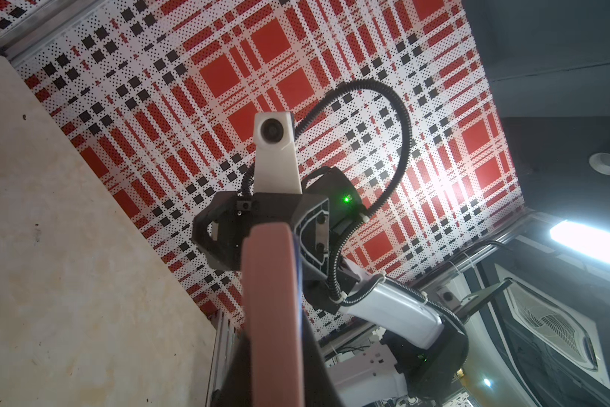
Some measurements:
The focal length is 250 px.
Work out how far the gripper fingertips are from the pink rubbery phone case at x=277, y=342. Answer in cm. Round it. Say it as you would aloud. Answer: Four centimetres.
